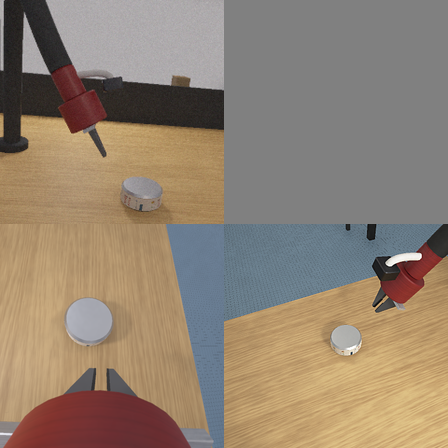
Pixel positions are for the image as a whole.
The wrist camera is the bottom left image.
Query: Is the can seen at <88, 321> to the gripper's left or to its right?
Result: left
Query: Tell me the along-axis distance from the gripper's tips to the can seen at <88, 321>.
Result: around 3.6 inches
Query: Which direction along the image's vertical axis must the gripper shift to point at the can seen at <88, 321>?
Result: up
